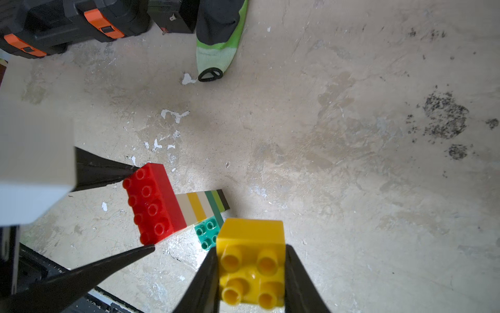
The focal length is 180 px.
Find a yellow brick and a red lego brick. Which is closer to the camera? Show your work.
Yellow brick: pixel (250, 240), depth ≈ 7.9 cm
Red lego brick: pixel (158, 217), depth ≈ 15.1 cm
Depths: 7.9 < 15.1
Answer: yellow brick
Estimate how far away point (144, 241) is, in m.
0.15
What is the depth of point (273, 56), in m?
0.29
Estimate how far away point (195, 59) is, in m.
0.33
